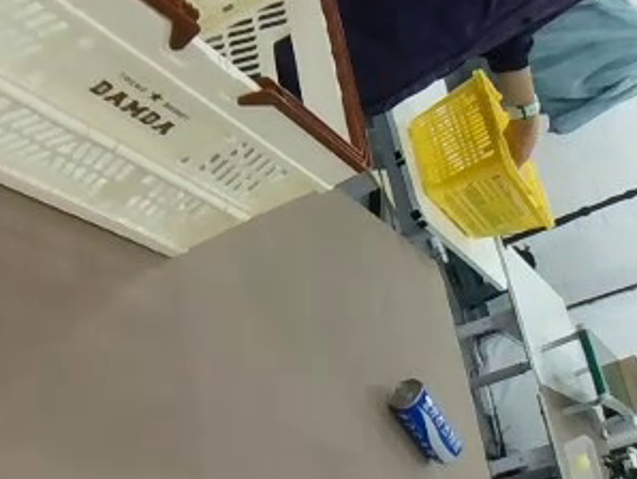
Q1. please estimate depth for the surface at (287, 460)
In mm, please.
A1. 747 millimetres

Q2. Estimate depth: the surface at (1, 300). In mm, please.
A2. 507 millimetres

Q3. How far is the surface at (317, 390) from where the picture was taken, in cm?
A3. 86.0 centimetres

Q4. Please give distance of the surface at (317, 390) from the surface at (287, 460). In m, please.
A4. 0.127 metres

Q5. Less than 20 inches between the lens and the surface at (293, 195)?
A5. no

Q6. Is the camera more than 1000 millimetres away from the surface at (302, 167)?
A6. no

